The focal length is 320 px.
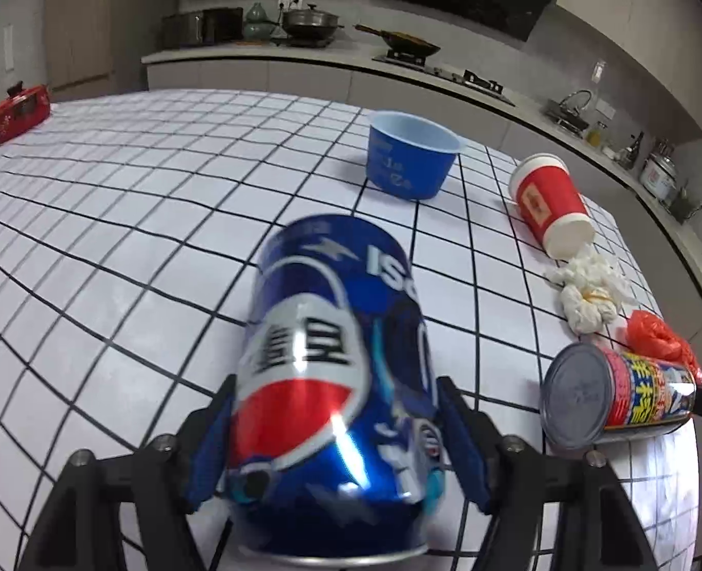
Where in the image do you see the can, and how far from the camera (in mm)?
[340,360], 81 mm

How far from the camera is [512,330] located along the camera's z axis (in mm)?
176

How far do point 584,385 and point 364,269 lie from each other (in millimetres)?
128

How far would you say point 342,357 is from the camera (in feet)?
0.27

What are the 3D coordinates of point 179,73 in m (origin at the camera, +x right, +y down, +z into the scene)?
(-0.987, -1.274, 1.326)

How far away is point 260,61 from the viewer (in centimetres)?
126.0

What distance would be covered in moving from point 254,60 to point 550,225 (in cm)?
165.4

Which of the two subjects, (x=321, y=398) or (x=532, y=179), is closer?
(x=321, y=398)

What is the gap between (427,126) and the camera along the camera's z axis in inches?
10.31

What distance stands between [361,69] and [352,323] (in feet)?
5.13

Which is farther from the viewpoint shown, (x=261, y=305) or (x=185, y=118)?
(x=185, y=118)

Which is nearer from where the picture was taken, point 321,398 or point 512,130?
point 321,398

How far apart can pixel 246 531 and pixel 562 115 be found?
6.701ft

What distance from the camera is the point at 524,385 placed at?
15.0 cm

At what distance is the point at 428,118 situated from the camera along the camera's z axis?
1336 mm

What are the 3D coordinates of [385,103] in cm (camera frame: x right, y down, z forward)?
(17.4, -88.2, 133.5)

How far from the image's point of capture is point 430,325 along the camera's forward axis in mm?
167

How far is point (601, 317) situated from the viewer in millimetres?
171
